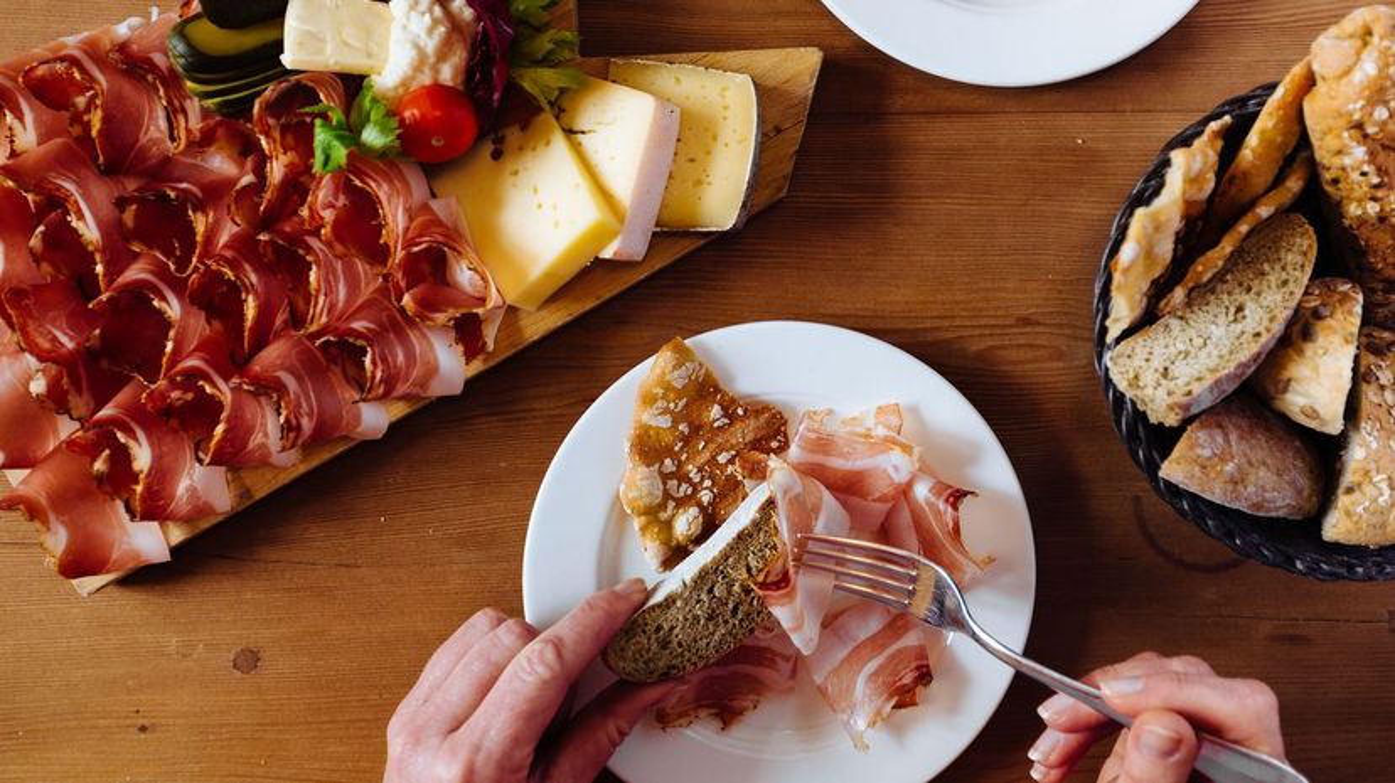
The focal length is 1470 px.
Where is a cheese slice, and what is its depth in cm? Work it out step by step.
Pixel: (529, 209)
Edges: (496, 135), (565, 282)
Span in the image = sqrt((565 - 496)**2 + (282 - 135)**2) = 162 px
True span ~ 7.4 cm
Distance from the camera = focal length * true span / span in the image = 1470 * 7.4 / 162 = 67.1 cm
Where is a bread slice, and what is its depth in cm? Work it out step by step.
Pixel: (1218, 327)
Edges: (1139, 406), (1313, 233)
Span in the image = sqrt((1313 - 1139)**2 + (406 - 233)**2) = 245 px
True span ~ 9.9 cm
Distance from the camera = focal length * true span / span in the image = 1470 * 9.9 / 245 = 59.4 cm
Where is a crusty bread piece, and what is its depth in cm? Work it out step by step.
Pixel: (691, 453)
Edges: (662, 569), (711, 371)
Span in the image = sqrt((711 - 662)**2 + (569 - 371)**2) = 204 px
True span ~ 9.1 cm
Distance from the camera = focal length * true span / span in the image = 1470 * 9.1 / 204 = 65.6 cm
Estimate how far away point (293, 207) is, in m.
0.683
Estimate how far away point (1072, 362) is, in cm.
69.0
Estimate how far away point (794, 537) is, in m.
0.616
